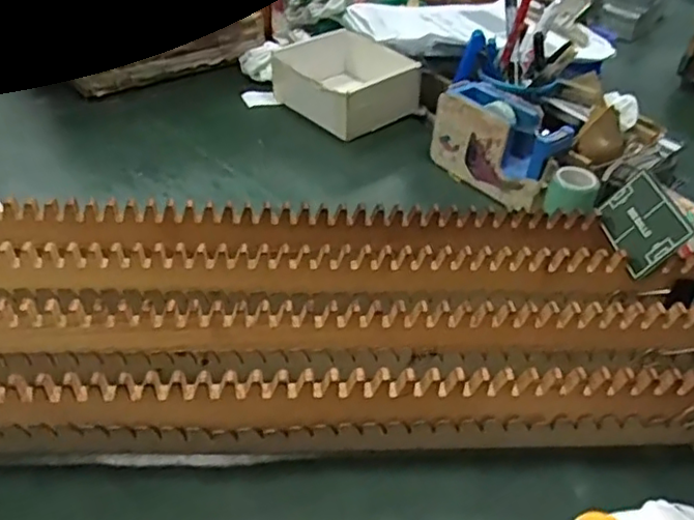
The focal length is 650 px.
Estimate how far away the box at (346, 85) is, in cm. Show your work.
Endpoints: (272, 84), (420, 84)
Actual span ≈ 17.8 cm
Span in the image = 420 - 272 = 148 px
Distance = focal length · actual span / span in the image = 650 · 17.8 / 148 = 78.2 cm
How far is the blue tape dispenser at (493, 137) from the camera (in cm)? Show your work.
Endpoints: (437, 102), (554, 170)
Actual span ≈ 13.6 cm
Span in the image = √((554 - 437)² + (170 - 102)²) = 135 px
Distance = focal length · actual span / span in the image = 650 · 13.6 / 135 = 65.5 cm
